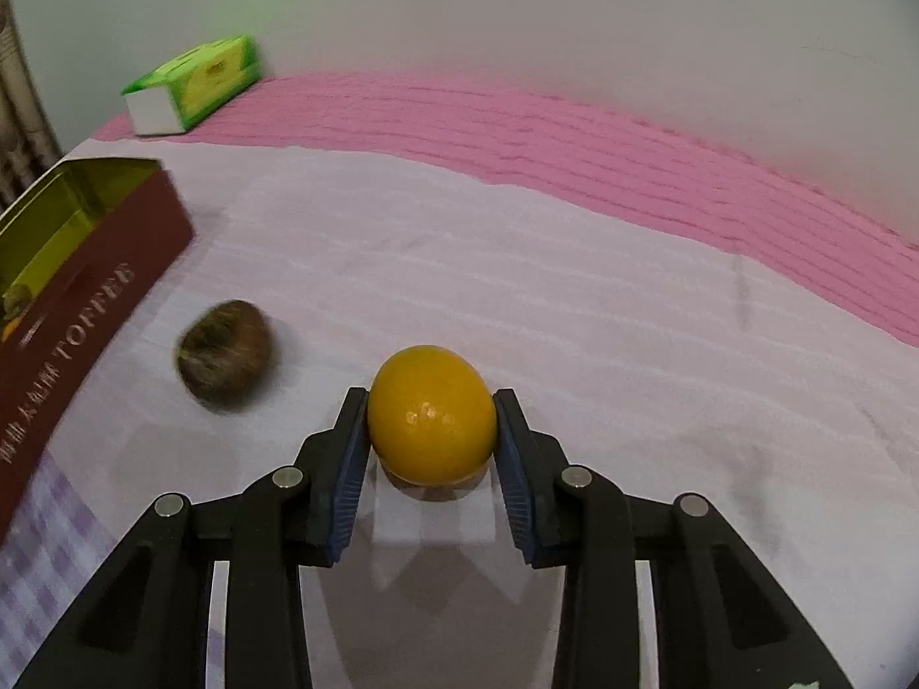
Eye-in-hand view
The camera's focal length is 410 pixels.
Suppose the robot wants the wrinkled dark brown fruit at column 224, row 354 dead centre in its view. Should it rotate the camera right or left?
left
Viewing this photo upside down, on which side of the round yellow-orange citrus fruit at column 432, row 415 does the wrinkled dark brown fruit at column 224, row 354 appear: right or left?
right
